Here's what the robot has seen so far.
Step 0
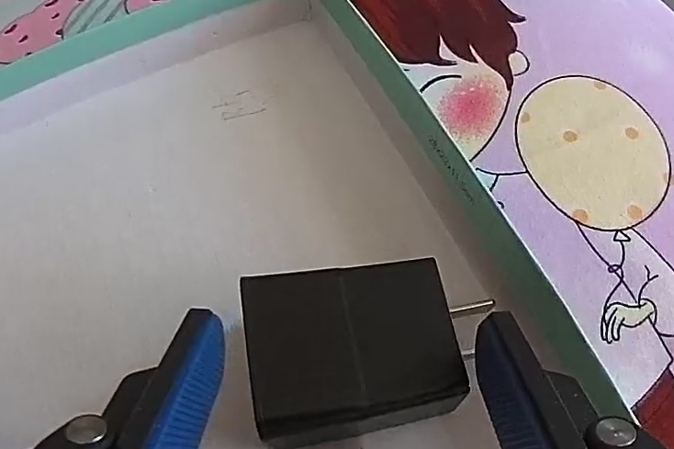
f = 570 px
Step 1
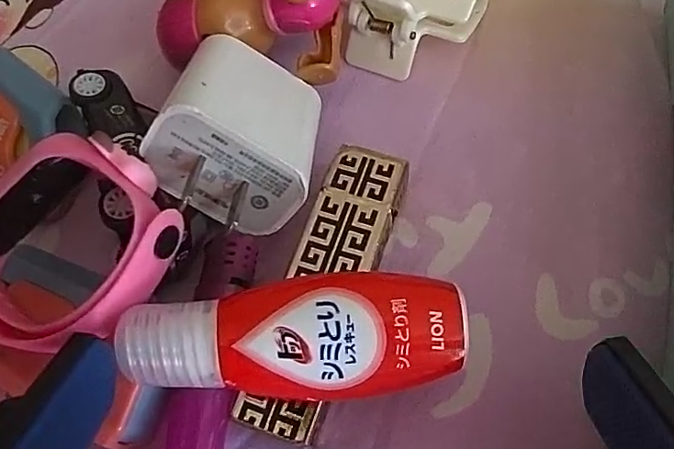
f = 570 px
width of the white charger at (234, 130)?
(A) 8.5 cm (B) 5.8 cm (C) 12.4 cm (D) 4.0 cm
D
